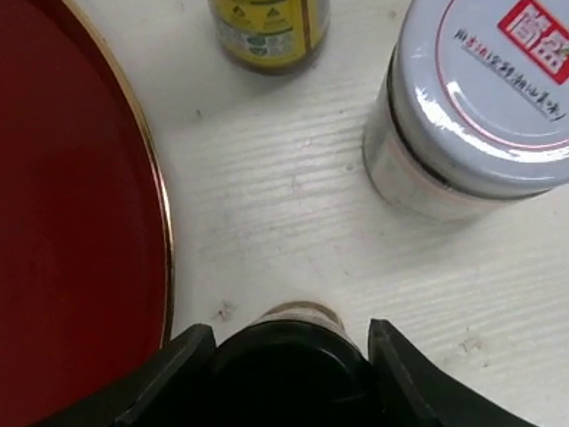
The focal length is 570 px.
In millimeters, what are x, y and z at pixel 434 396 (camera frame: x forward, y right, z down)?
(89, 25, 30)

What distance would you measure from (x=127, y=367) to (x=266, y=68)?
127 millimetres

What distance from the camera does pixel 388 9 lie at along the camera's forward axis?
0.768 feet

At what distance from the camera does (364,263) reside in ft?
0.730

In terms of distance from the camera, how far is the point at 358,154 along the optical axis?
22.8 cm

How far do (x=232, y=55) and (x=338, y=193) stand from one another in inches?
2.78

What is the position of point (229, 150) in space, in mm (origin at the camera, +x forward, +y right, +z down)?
(230, -22, -25)

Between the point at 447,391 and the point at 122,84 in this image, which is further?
the point at 122,84

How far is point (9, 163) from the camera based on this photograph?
23.0cm

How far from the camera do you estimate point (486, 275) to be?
220 mm

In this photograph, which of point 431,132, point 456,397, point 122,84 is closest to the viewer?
point 456,397

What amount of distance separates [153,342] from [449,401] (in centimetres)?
14.9

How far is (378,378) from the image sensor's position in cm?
12.2

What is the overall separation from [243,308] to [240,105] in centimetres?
8.1

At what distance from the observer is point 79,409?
89 mm

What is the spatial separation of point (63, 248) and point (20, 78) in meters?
0.070

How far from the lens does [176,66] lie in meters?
0.235

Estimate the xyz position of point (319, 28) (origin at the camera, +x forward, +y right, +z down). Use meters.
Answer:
(0.210, 0.013, -0.067)

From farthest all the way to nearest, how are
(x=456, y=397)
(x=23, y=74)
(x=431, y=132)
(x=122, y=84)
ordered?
(x=23, y=74), (x=122, y=84), (x=431, y=132), (x=456, y=397)

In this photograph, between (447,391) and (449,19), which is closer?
(447,391)

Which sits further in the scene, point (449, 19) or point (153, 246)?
point (153, 246)

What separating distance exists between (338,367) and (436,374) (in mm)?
21

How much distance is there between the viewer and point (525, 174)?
0.132 meters
